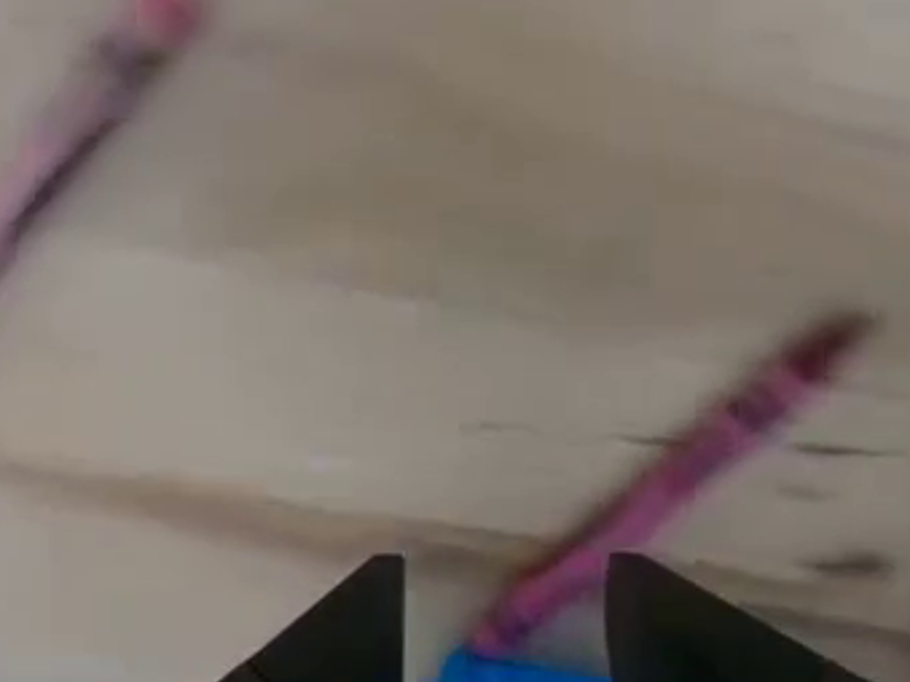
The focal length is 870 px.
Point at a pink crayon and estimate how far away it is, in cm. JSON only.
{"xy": [750, 414], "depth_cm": 15.0}
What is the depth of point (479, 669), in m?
0.171
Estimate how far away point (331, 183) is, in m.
0.138
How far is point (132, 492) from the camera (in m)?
0.166
